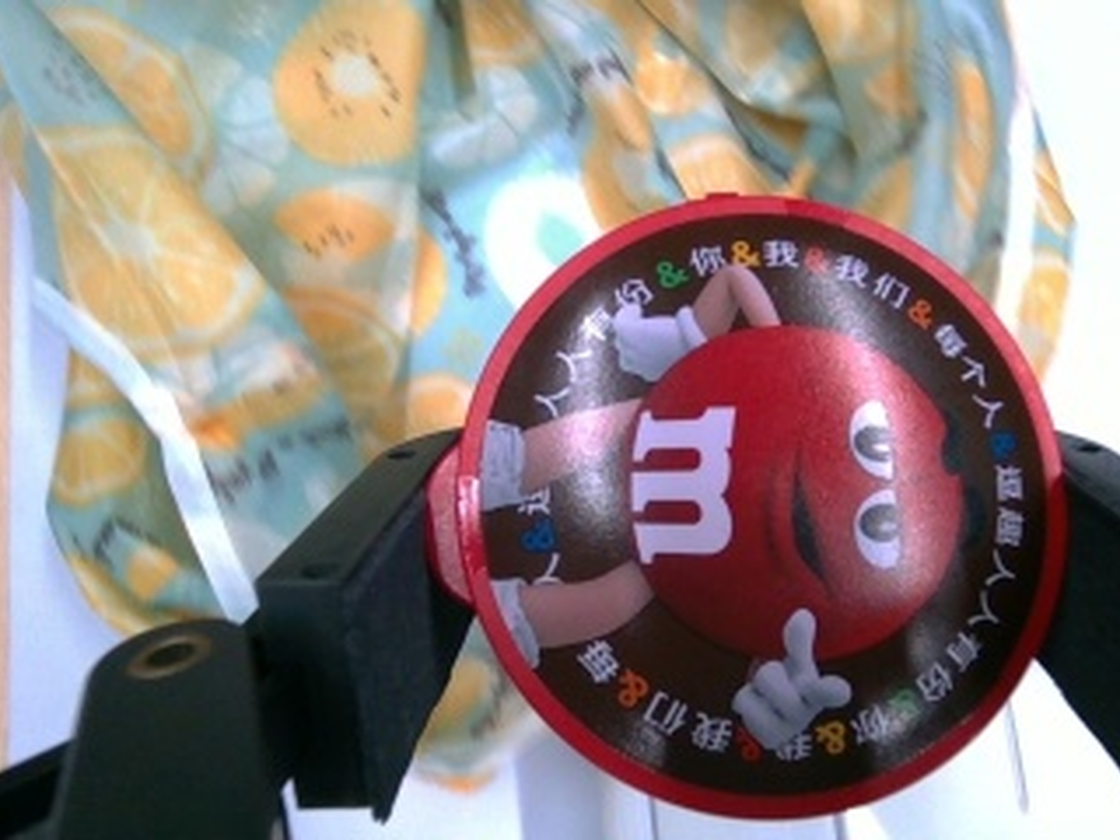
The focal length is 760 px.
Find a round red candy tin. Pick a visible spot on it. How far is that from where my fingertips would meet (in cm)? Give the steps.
Where the fingertips would meet: at (730, 464), depth ≈ 11.2 cm
Round red candy tin: at (764, 509), depth ≈ 7.9 cm
Forward = object depth - fingertip depth = 7.9 - 11.2 = -3.3 cm
Right of the fingertips ≈ 0.1 cm
Down from the fingertips ≈ 0.3 cm
Straight-line distance = sqrt(forward^2 + right^2 + down^2) = sqrt((-3.3)^2 + 0.1^2 + 0.3^2) = 3.3 cm
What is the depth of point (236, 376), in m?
0.162
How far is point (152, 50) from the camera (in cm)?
19.0
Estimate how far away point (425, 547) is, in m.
0.082
